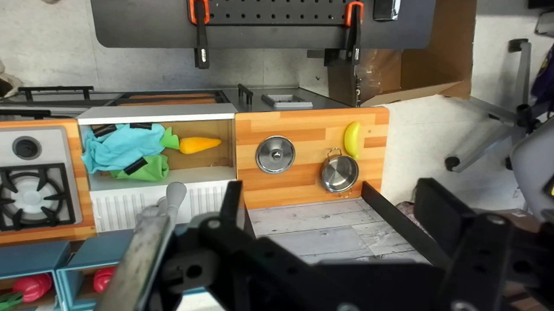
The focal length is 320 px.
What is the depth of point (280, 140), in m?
0.78
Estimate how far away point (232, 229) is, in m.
0.11
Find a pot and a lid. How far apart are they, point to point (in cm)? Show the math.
Pot: at (339, 169), depth ~ 84.6 cm
Lid: at (275, 153), depth ~ 78.4 cm
Gap across the image ~ 17.4 cm
Depth gap = 84.6 - 78.4 = 6.2 cm
Total distance = sqrt(gap across the image**2 + depth gap**2) = sqrt(17.4**2 + 6.2**2) = 18.5 cm
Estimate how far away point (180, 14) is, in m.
0.52
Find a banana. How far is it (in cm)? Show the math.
Position in the image: (352, 130)
Edges: (351, 155), (352, 122)
Span in the image = sqrt((352 - 351)**2 + (155 - 122)**2) = 33 px
Physical span ~ 8.7 cm
Depth = focal length * physical span / span in the image = 320 * 8.7 / 33 = 84.4 cm
